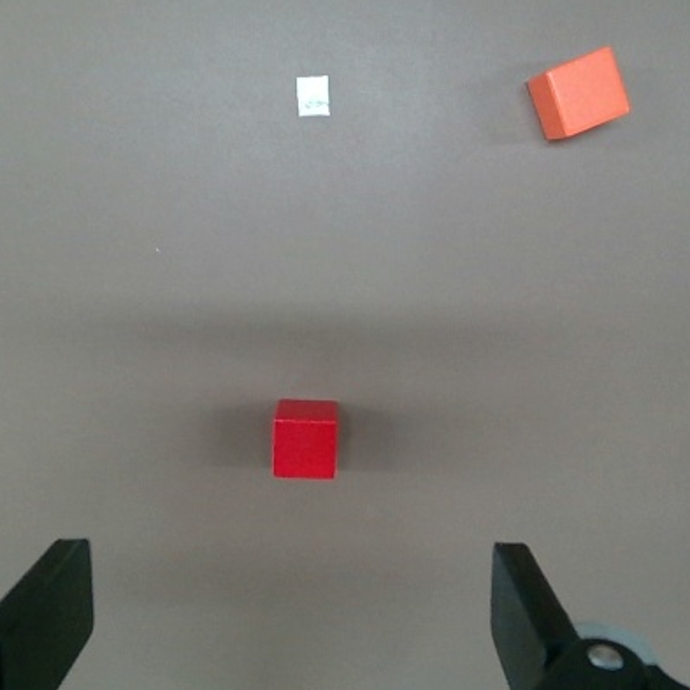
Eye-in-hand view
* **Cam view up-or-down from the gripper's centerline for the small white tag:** up
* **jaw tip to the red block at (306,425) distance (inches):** 14.2
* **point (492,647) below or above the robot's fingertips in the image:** below
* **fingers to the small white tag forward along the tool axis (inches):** 14.8
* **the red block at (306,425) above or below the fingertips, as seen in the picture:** above
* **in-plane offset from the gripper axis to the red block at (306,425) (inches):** 0.6 left; 2.6 down
